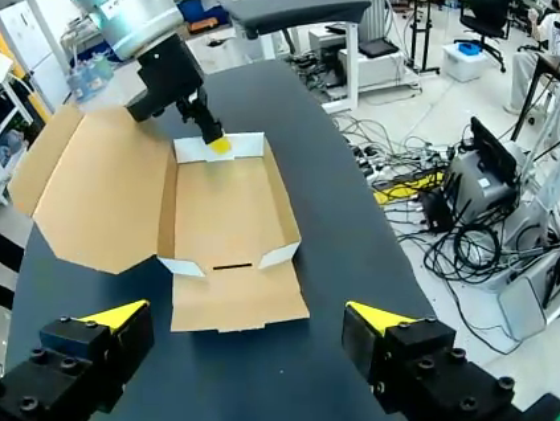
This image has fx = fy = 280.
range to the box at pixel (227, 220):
14 inches
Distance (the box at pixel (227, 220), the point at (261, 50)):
49 inches
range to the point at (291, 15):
43 inches
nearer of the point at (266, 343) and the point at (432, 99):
the point at (266, 343)
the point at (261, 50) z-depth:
50 inches
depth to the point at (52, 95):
109 inches
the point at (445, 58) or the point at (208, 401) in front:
the point at (208, 401)
